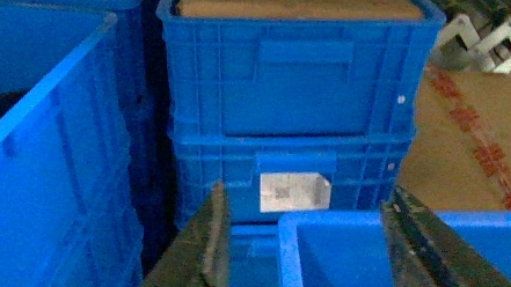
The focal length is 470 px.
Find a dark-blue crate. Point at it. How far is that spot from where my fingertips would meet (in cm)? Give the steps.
Where the fingertips would meet: at (305, 208), depth ≈ 10.0 cm
Dark-blue crate: at (246, 76), depth ≈ 53.5 cm
Forward = object depth - fingertip depth = 53.5 - 10.0 = 43.5 cm
Right of the fingertips ≈ -3.0 cm
Down from the fingertips ≈ -5.2 cm
Straight-line distance = √(forward² + right² + down²) = √(43.5² + (-3.0)² + (-5.2)²) = 43.9 cm
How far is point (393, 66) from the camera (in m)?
0.549
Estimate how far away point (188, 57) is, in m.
0.515
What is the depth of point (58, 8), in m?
0.508
